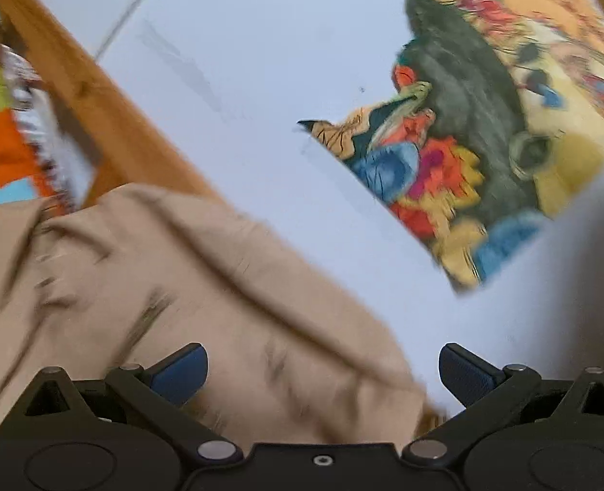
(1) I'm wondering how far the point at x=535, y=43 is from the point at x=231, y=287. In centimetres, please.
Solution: 35.0cm
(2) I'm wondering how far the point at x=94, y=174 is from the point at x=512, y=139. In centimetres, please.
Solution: 39.6cm
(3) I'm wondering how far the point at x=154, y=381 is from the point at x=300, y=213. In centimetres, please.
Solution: 26.1cm
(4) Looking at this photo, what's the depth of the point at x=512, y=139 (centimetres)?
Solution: Close to 28.0cm.
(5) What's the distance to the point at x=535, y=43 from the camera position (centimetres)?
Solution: Maybe 25.3cm.
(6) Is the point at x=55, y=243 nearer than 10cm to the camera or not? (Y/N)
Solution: N.
